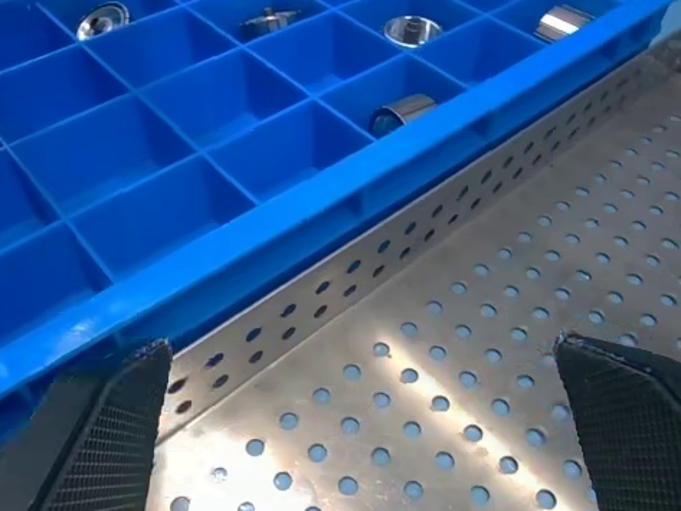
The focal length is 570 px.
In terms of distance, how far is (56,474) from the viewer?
5.9 centimetres

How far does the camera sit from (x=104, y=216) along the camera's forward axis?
0.208 metres

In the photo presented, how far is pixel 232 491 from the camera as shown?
182mm

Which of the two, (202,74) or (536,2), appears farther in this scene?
(536,2)

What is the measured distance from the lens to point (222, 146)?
233 millimetres

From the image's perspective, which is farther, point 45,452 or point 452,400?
point 452,400

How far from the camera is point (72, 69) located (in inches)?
10.61

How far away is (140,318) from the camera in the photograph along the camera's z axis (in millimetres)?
162

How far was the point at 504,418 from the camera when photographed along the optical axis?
207 millimetres

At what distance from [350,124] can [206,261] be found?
0.101 meters

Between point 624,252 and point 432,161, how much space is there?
0.104 m

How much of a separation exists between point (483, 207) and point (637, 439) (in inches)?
7.67

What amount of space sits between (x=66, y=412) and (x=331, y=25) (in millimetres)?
276

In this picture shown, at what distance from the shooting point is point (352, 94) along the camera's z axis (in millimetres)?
265

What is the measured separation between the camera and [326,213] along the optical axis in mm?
197

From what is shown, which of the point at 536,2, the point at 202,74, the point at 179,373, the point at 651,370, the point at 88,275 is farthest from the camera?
the point at 536,2

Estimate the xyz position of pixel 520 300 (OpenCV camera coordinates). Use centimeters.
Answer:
(7.4, 1.9, 24.2)

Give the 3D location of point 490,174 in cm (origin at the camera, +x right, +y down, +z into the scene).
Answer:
(6.4, -3.4, 25.2)

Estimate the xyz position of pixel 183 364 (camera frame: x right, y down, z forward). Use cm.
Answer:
(-4.8, 3.3, 16.9)

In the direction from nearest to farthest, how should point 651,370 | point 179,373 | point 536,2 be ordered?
point 651,370
point 179,373
point 536,2

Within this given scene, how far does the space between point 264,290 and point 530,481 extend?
0.112m

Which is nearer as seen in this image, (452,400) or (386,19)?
(452,400)

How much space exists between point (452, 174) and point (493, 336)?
0.068 meters
